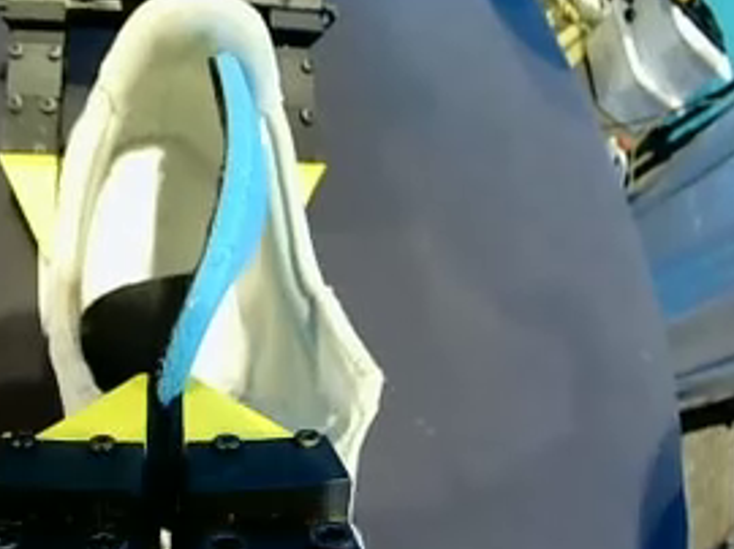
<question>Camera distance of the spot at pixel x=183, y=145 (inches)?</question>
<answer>The depth is 6.0 in.</answer>
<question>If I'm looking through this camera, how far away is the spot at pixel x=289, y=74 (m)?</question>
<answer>Close to 0.206 m.</answer>
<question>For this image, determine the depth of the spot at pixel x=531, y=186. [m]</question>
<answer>I'd estimate 0.360 m.</answer>
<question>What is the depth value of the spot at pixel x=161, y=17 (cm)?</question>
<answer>Roughly 12.8 cm from the viewpoint.</answer>
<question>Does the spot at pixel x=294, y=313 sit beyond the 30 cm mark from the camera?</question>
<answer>No.</answer>
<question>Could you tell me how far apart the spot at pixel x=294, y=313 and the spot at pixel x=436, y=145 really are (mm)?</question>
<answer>Roughly 205 mm.</answer>
